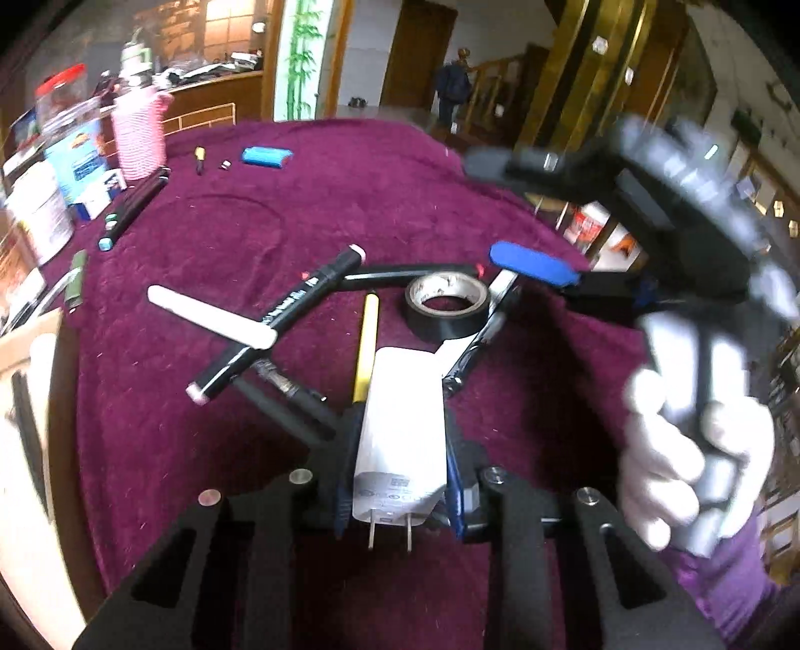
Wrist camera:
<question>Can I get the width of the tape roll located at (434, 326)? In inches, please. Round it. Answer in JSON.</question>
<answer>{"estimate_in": 2}</answer>
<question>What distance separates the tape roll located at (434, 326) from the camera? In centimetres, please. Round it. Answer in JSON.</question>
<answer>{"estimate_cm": 19}</answer>
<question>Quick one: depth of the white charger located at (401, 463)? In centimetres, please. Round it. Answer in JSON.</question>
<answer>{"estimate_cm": 8}</answer>
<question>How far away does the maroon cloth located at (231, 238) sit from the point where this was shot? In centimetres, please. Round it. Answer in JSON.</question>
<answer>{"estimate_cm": 24}</answer>
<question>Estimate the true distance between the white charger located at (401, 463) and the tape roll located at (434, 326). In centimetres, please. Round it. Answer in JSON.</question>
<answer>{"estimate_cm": 12}</answer>
